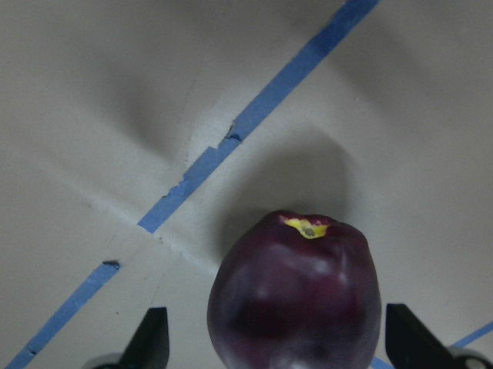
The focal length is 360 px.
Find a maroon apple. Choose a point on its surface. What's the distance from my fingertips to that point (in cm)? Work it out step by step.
Where the fingertips would meet: pixel (274, 313), depth ≈ 16.0 cm
Maroon apple: pixel (295, 304), depth ≈ 14.1 cm
Ahead = object depth − fingertip depth = 14.1 − 16.0 = -1.9 cm
Right of the fingertips ≈ 0.7 cm
Down from the fingertips ≈ -1.1 cm
Straight-line distance = √(ahead² + right² + down²) = √((-1.9)² + 0.7² + (-1.1)²) = 2.3 cm
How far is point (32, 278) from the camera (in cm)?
19.9
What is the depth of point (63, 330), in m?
0.22
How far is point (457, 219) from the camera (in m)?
0.20
